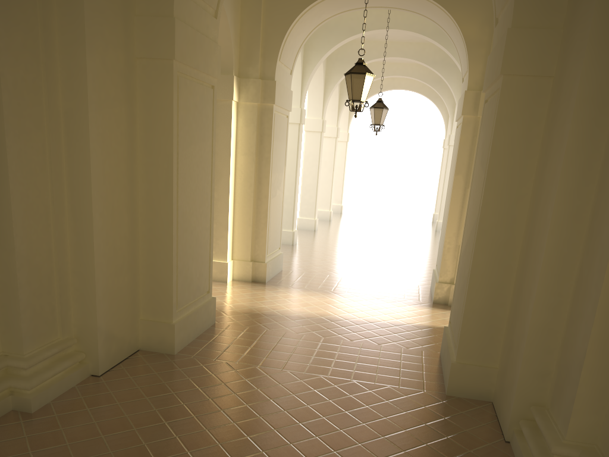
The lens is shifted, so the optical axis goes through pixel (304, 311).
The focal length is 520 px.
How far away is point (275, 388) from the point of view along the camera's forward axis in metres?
6.12

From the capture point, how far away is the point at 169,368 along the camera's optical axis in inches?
254

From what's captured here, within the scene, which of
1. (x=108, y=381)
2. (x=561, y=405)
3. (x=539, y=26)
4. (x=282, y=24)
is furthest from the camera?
(x=282, y=24)

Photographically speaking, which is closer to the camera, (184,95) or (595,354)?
(595,354)

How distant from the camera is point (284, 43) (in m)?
10.0

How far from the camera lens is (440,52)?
17.4 m

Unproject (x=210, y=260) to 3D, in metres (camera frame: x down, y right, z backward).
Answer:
(-0.77, -1.43, -7.87)

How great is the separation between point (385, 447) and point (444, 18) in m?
8.37

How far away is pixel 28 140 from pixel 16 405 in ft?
8.44

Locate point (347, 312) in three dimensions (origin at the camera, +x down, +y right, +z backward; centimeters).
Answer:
(1, 77, -943)

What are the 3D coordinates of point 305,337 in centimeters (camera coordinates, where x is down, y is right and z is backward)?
(39, 1, -795)

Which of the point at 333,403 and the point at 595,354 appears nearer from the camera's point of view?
the point at 595,354

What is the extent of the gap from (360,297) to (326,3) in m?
5.63

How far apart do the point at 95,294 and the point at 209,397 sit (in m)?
1.70

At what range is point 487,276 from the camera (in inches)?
231

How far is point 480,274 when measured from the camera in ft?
19.3

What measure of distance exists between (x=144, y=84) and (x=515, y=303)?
4.89 m

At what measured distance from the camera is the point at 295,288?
10.9 m

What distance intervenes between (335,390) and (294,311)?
3.22 metres

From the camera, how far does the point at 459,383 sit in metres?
6.21

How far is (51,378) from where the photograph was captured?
553 cm

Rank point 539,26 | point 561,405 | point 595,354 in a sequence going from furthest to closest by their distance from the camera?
point 539,26, point 561,405, point 595,354

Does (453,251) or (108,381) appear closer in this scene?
(108,381)
